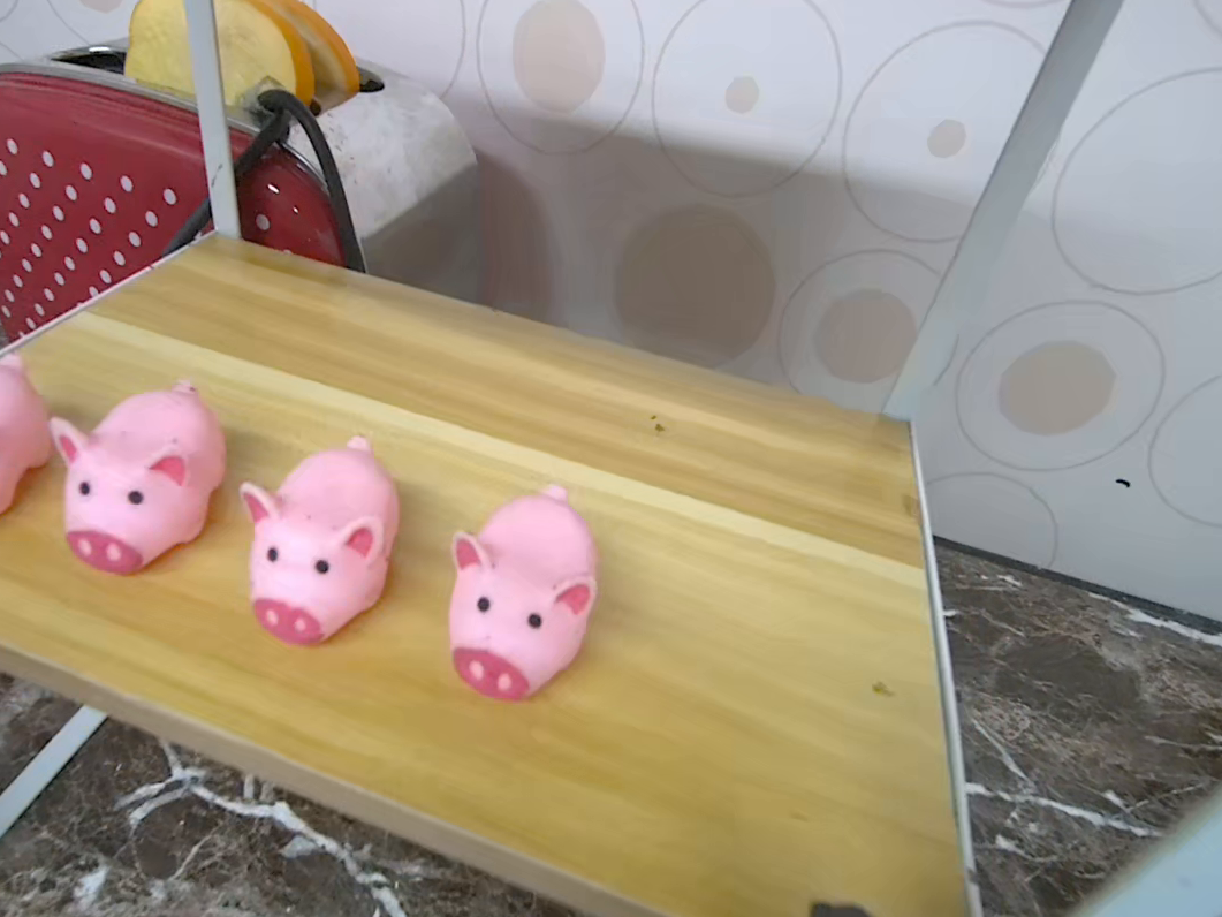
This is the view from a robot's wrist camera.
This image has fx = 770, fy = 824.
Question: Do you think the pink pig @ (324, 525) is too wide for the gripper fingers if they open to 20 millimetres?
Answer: yep

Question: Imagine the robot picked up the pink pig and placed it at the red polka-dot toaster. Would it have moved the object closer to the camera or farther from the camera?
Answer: farther

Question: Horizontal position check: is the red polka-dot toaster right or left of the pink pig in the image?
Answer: left

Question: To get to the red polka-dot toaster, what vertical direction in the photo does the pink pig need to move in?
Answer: up

